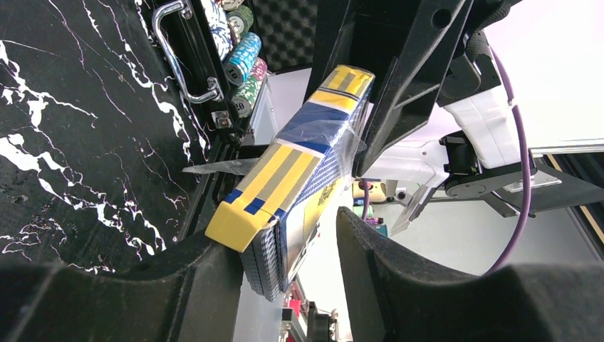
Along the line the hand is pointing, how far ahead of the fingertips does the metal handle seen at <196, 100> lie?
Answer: approx. 22.4 centimeters
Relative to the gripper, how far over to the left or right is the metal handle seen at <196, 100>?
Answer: left: 11.9 centimeters
